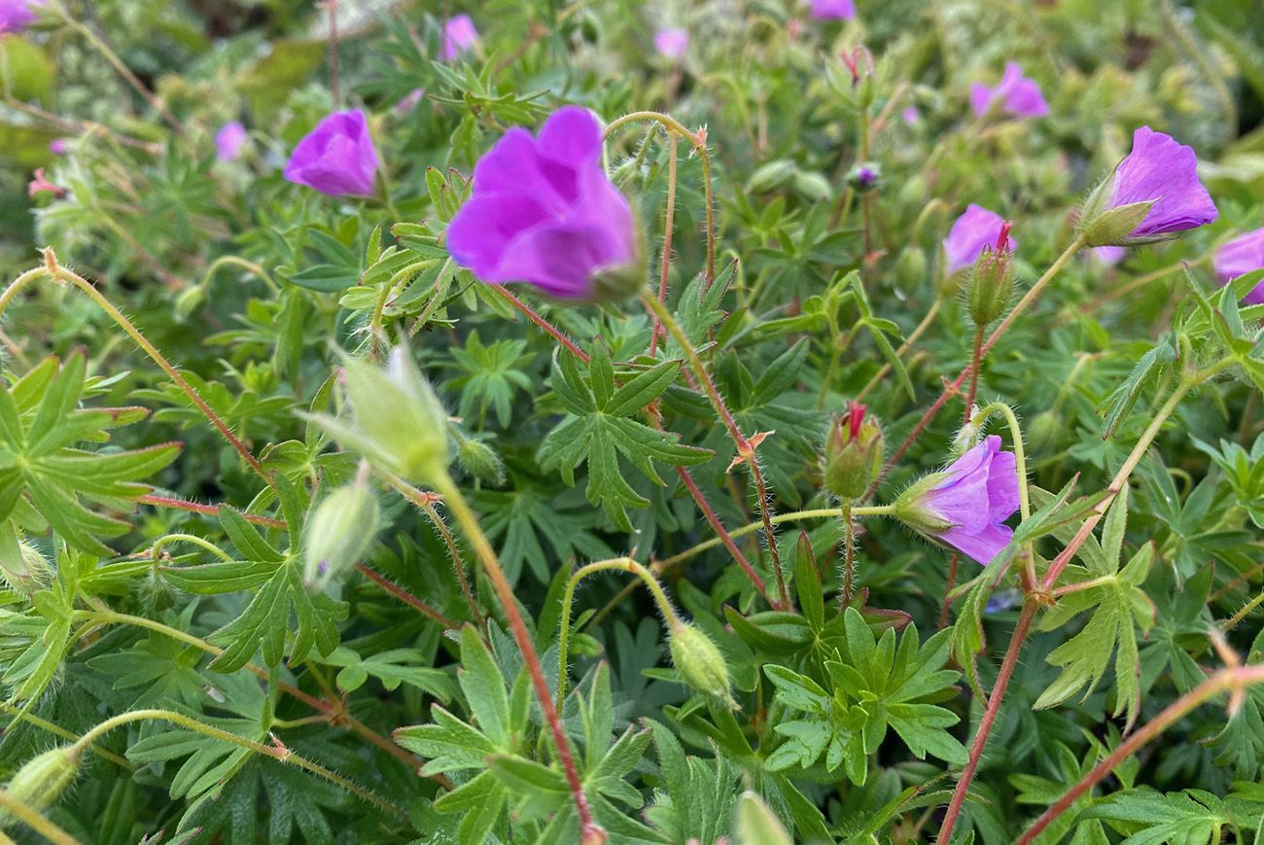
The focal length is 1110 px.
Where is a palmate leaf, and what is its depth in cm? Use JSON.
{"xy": [611, 432], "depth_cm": 19.7}
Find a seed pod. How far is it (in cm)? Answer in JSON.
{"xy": [699, 662], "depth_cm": 16.7}
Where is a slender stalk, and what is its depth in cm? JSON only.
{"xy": [240, 743], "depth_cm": 18.2}
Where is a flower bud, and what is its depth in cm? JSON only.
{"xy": [393, 417], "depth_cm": 14.1}
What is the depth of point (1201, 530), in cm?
20.8
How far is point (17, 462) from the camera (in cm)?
16.9
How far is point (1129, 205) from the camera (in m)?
0.19
